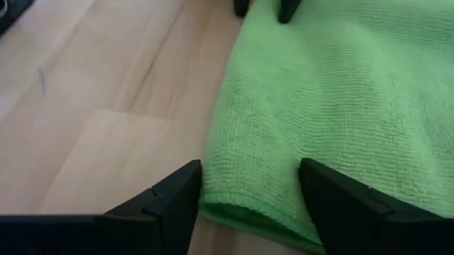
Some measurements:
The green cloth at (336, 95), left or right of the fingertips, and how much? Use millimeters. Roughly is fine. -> Right by 50 millimetres.
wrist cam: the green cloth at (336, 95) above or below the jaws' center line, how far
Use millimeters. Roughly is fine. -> Up by 29 millimetres.
